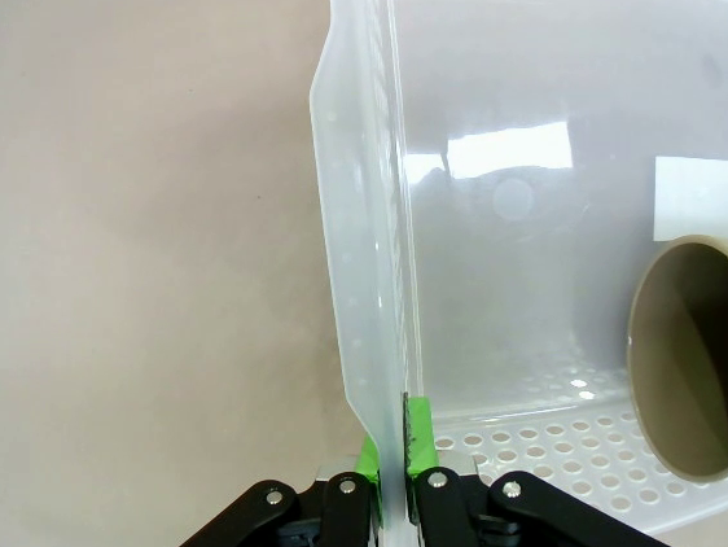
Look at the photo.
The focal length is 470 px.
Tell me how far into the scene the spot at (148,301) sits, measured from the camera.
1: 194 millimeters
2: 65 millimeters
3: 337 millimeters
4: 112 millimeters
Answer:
1
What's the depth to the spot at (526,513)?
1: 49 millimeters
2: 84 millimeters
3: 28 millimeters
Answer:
2
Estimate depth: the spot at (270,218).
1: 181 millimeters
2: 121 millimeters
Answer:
1
